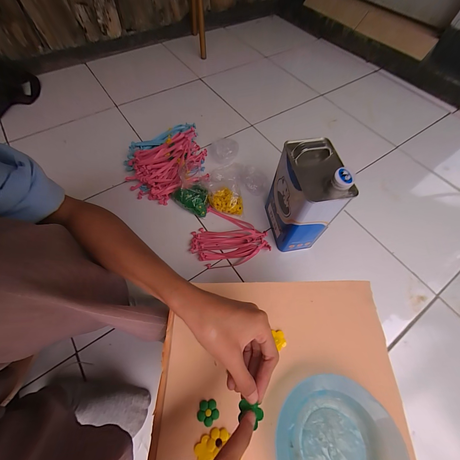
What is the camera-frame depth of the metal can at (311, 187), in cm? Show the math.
Edges: (308, 139), (308, 248)
Physical span across the line of sight ≈ 26.8 cm
Span in the image = 248 - 139 = 109 px
Focal length ≈ 210 px
Distance = focal length * physical span / span in the image = 210 * 26.8 / 109 = 51.6 cm
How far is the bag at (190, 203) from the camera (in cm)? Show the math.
Edges: (171, 197), (207, 197)
Physical span across the line of sight ≈ 10.8 cm
Span in the image = 207 - 171 = 36 px
Distance = focal length * physical span / span in the image = 210 * 10.8 / 36 = 63.0 cm
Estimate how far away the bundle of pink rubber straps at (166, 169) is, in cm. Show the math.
Edges: (127, 180), (206, 149)
Physical span across the line of sight ≈ 26.5 cm
Span in the image = sqrt((206 - 127)^2 + (180 - 149)^2) = 85 px
Distance = focal length * physical span / span in the image = 210 * 26.5 / 85 = 65.5 cm
